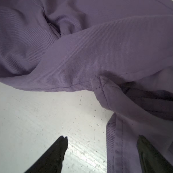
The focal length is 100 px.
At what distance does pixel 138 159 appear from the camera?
0.13 metres

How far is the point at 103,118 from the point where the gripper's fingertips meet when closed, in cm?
8.3

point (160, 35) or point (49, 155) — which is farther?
point (160, 35)

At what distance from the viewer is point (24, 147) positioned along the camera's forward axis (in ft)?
0.74

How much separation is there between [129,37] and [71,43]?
0.274 feet

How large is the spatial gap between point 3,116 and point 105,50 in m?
0.28

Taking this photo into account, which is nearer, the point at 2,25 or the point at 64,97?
the point at 64,97

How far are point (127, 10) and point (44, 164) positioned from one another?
0.27 m

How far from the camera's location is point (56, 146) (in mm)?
82

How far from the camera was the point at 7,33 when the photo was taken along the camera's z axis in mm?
232

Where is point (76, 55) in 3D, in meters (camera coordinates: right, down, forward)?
(-0.013, -0.042, 0.142)

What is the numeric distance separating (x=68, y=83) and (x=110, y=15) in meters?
0.17

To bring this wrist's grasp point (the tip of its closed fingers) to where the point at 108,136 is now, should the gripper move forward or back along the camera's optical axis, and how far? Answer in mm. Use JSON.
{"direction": "forward", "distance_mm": 68}

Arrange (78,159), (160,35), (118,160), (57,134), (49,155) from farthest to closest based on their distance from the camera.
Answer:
(57,134) > (78,159) > (118,160) > (160,35) > (49,155)

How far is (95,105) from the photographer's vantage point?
0.18m

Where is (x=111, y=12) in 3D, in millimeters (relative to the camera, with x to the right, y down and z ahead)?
(59, -158, 214)

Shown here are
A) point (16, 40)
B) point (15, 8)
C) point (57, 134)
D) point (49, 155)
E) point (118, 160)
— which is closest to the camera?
point (49, 155)

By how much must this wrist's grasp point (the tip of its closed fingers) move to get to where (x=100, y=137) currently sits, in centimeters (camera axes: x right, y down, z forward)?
(1.0, 3.5, 7.7)

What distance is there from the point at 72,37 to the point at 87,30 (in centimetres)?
2.2

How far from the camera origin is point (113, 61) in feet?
0.47

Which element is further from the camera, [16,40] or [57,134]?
[16,40]

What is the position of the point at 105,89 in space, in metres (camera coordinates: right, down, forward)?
(0.025, 0.003, 0.121)

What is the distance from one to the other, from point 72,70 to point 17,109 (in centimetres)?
18.0

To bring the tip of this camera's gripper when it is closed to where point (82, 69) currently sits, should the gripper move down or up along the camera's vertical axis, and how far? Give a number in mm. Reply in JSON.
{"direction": "up", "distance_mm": 75}

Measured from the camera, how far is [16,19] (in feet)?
0.78

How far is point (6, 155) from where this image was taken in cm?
23.6

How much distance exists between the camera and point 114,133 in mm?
156
